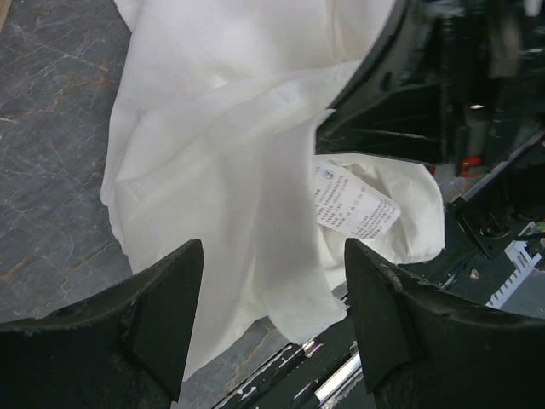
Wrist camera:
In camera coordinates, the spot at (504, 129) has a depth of 127 mm.
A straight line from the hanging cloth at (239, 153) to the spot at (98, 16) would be 227 mm long.
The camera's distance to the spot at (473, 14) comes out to 99 mm.
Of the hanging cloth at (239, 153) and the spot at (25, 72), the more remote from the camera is the spot at (25, 72).
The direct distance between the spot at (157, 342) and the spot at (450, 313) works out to 75 mm.
